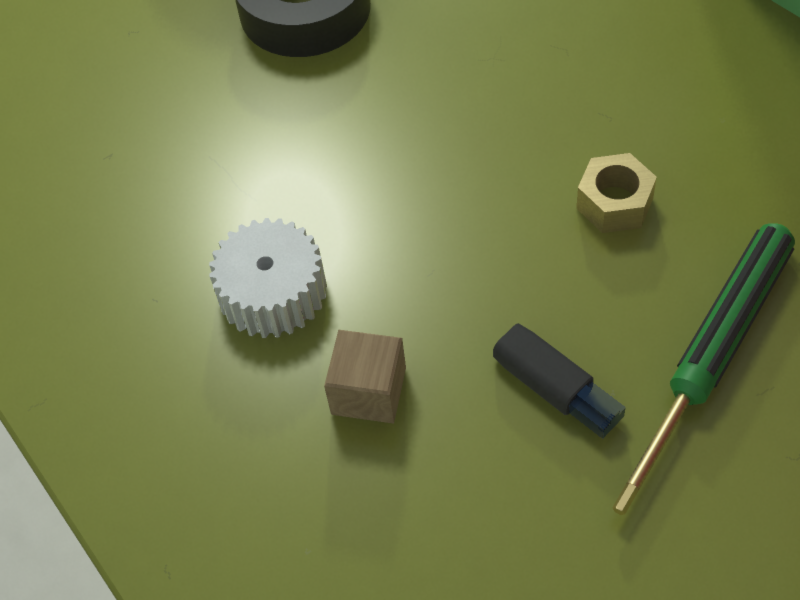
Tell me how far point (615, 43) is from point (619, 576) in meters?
0.23

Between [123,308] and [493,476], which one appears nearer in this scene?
[493,476]

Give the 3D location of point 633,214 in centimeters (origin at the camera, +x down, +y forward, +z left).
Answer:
(-3.2, 47.7, -8.6)

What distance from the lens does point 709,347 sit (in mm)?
439

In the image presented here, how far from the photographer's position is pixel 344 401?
440 millimetres

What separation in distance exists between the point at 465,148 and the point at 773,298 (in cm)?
13.2

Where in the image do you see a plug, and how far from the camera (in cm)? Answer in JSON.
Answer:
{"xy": [557, 379], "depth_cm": 43.9}

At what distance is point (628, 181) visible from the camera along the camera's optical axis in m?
0.49

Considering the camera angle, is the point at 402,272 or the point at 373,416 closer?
the point at 373,416

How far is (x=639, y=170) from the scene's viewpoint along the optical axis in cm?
48.3

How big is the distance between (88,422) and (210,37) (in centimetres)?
18.6

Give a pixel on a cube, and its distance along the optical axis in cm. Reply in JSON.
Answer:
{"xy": [365, 376], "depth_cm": 43.3}

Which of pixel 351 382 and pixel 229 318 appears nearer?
pixel 351 382

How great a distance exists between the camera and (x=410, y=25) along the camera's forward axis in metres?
0.55

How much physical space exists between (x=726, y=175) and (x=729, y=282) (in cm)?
5.7

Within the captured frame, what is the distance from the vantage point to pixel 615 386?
0.45m

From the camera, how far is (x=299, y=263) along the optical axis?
0.46 metres

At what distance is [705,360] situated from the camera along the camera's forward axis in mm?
437

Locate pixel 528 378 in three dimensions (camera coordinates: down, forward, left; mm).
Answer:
(27, 444, -44)
